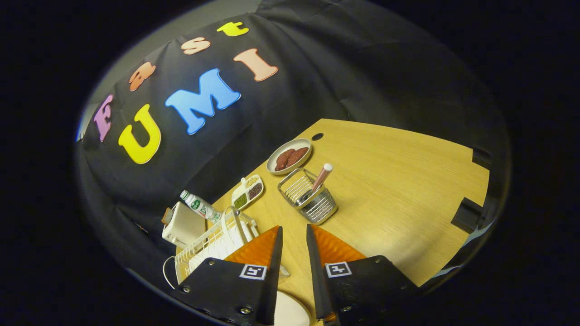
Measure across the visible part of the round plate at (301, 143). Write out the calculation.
Physical size ~ 19.4 cm
Edge pixels: (267, 169), (311, 144)
Size in the image = sqrt((311 - 267)**2 + (169 - 144)**2) = 51 px
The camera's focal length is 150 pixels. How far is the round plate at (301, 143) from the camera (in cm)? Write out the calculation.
Distance from the camera = focal length * physical size / size in the image = 150 * 19.4 / 51 = 57.1 cm
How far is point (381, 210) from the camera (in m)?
0.219
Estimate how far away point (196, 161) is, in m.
0.651
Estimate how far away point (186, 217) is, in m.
0.424
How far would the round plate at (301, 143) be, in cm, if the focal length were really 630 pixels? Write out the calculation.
Distance from the camera = focal length * physical size / size in the image = 630 * 19.4 / 51 = 239.6 cm
